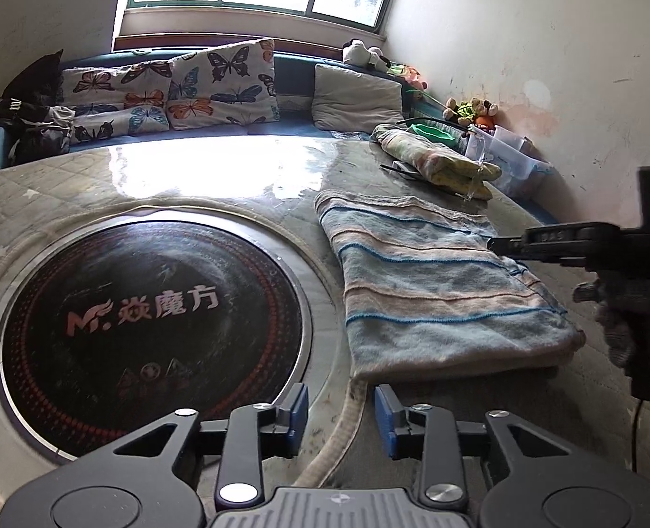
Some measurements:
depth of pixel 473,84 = 6.5 feet
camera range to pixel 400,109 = 6.8 feet
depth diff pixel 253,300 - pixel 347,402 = 0.2 feet
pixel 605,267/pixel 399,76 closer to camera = Pixel 605,267
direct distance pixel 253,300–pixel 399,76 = 8.1 feet
